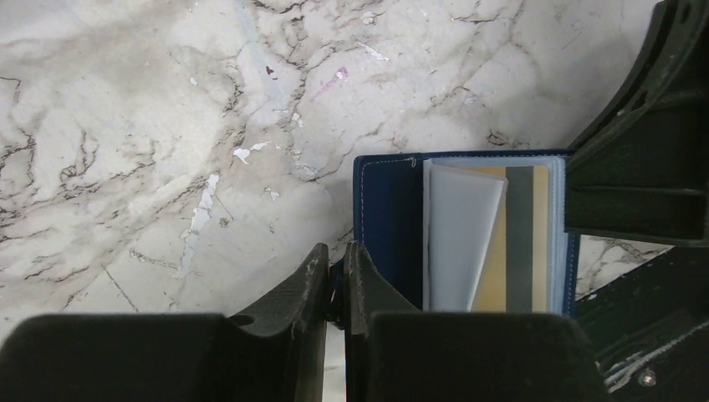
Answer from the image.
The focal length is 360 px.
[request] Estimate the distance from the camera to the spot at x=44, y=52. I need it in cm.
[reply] Approximately 17.3 cm.
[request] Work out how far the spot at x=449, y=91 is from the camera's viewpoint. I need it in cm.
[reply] Approximately 20.9 cm.
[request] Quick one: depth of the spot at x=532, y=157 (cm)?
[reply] Approximately 17.3 cm.
